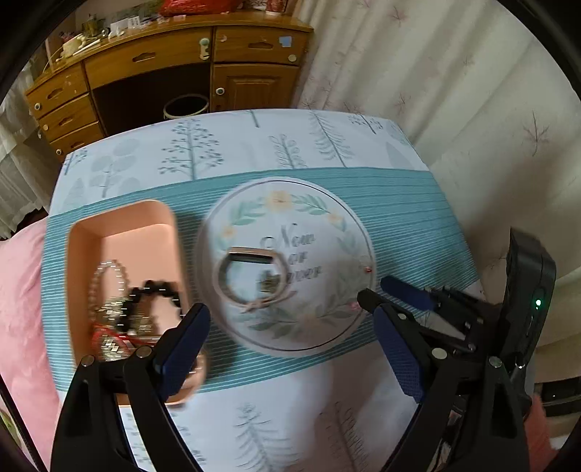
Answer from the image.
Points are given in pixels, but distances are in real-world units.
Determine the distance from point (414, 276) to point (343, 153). Point (343, 153) lies at a distance from point (414, 276) of about 20.9 cm.
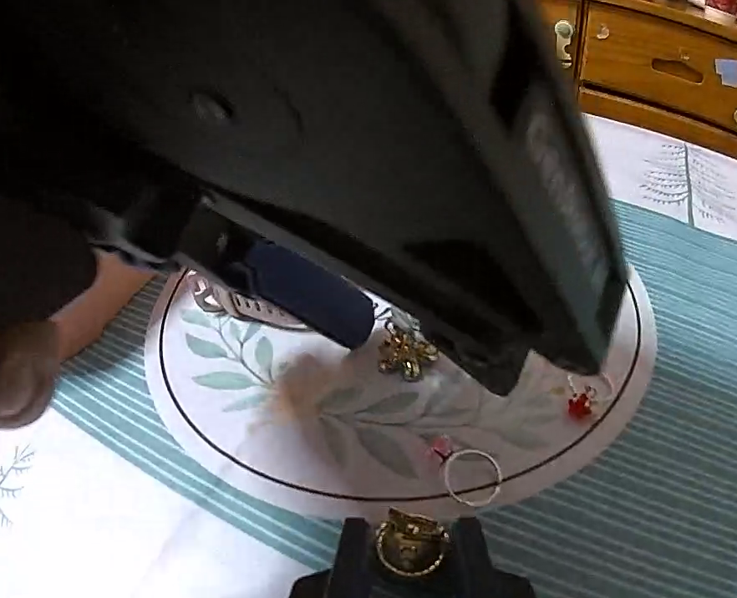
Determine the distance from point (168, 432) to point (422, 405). Point (422, 405) lies at a distance from point (168, 432) of about 8.4 cm.
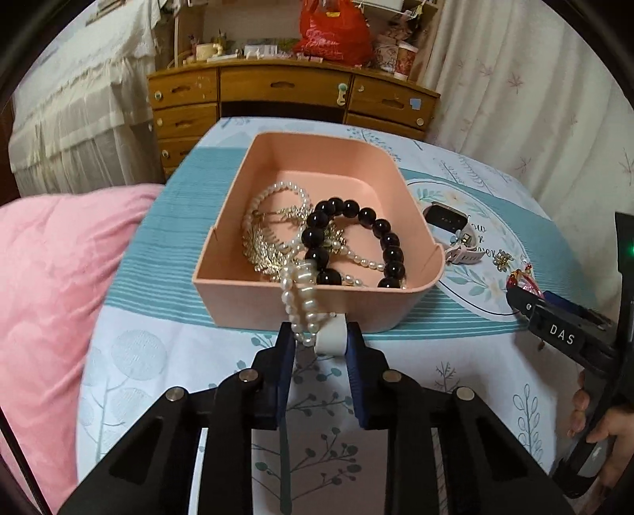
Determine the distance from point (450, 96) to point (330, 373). Point (330, 373) lies at a distance from point (450, 96) of about 96.8 cm.
